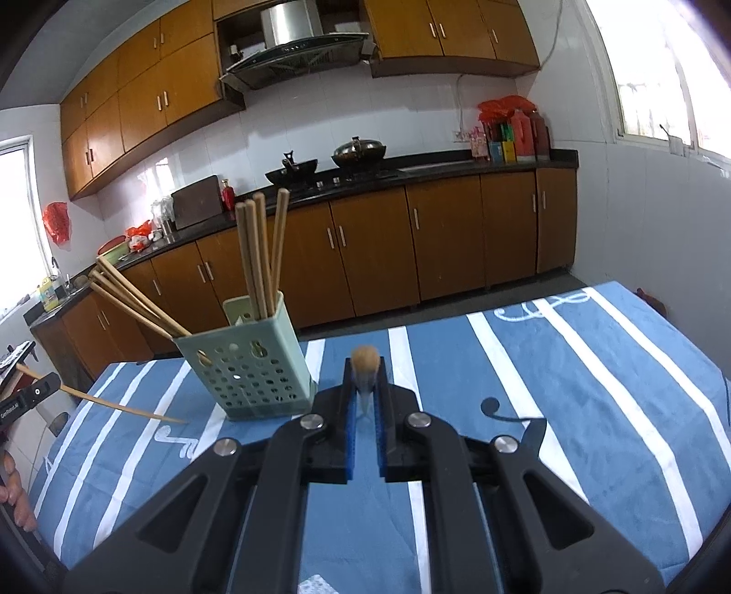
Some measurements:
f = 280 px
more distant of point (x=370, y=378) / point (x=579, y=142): point (x=579, y=142)
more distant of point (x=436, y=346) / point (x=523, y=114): point (x=523, y=114)
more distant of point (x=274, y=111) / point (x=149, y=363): point (x=274, y=111)
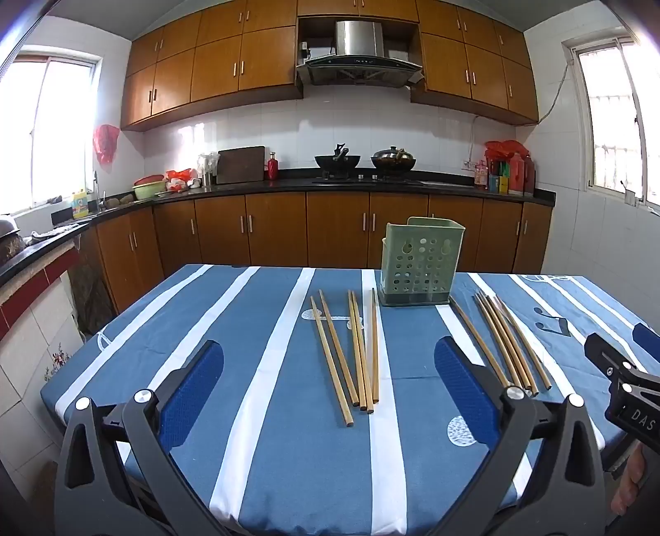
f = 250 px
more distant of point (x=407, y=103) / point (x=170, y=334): point (x=407, y=103)
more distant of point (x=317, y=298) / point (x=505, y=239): point (x=505, y=239)
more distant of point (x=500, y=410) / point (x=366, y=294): point (x=366, y=294)
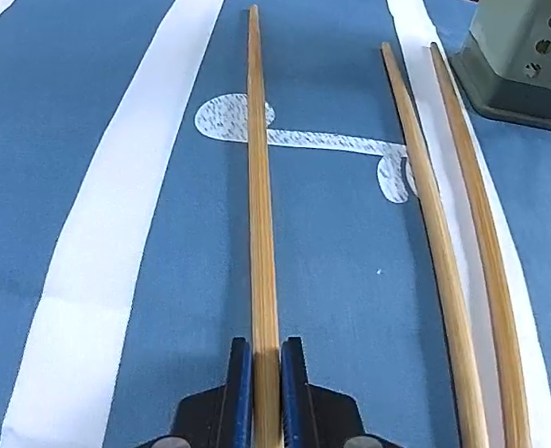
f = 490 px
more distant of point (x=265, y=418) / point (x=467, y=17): point (x=467, y=17)
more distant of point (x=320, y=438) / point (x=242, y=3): point (x=242, y=3)
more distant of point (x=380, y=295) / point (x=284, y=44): point (x=284, y=44)
